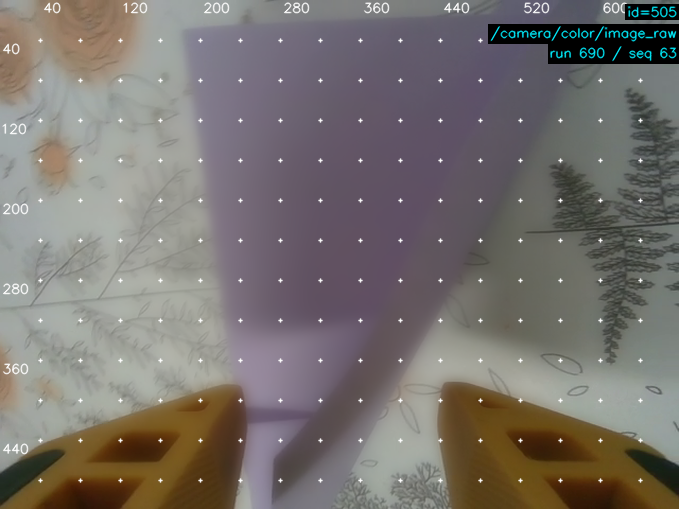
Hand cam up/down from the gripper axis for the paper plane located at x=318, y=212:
up
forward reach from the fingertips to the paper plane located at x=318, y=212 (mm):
40
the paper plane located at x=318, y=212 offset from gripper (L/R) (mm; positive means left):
7
